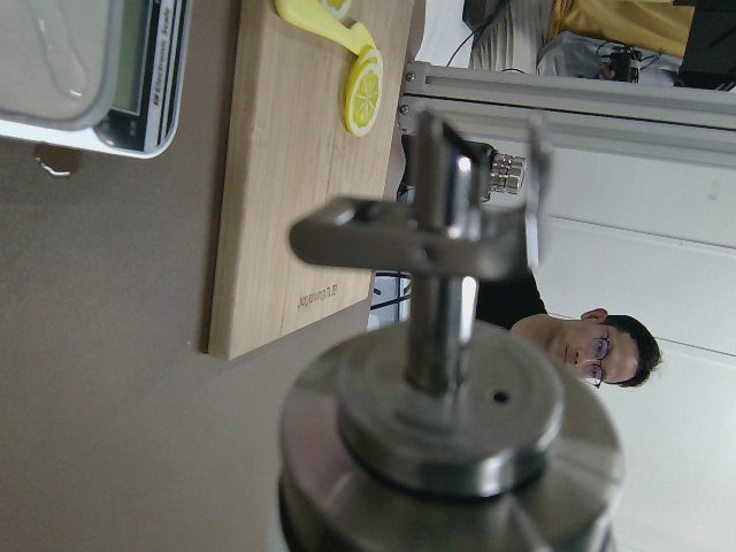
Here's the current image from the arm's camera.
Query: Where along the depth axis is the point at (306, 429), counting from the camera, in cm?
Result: 15.3 cm
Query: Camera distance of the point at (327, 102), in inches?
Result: 15.2 in
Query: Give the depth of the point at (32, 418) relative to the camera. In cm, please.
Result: 23.3 cm
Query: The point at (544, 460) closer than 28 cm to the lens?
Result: yep
